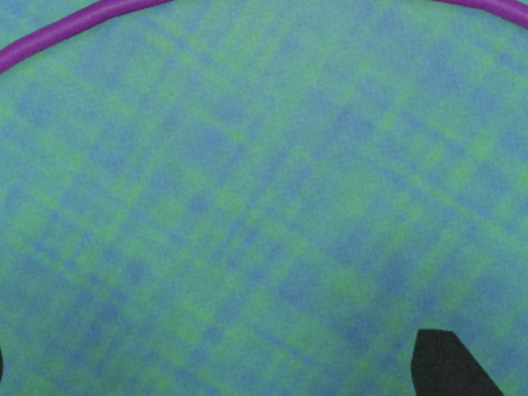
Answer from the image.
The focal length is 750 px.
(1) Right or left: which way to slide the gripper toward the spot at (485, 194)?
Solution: The answer is right.
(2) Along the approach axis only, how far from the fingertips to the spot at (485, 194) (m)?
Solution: Roughly 0.050 m ahead of the tips.
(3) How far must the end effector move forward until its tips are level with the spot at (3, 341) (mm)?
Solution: It's 44 mm.
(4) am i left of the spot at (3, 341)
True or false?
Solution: False
